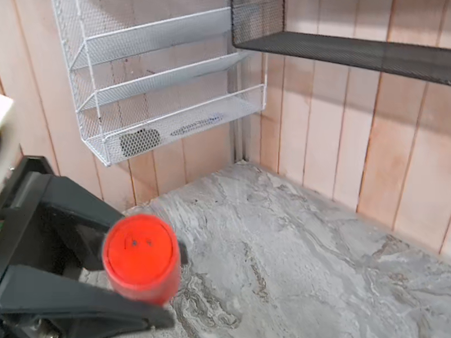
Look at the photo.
the lid breadth: 34 mm
camera-to-lid distance: 159 mm
